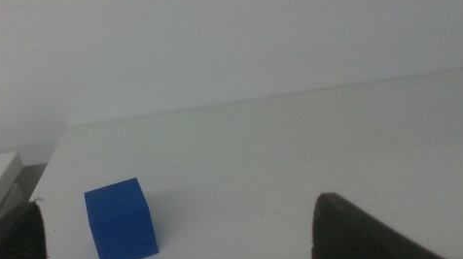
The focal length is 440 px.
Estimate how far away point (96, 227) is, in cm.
35.5
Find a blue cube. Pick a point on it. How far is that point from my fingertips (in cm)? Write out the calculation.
Where the fingertips would meet: at (182, 225), depth ≈ 11.9 cm
Blue cube: at (121, 222), depth ≈ 35.8 cm
Forward = object depth - fingertip depth = 35.8 - 11.9 = 23.9 cm
Right of the fingertips ≈ -4.3 cm
Down from the fingertips ≈ 5.6 cm
Distance = √(forward² + right² + down²) = √(23.9² + (-4.3)² + 5.6²) = 24.9 cm
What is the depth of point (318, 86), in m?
0.628
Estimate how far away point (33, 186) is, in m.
0.622
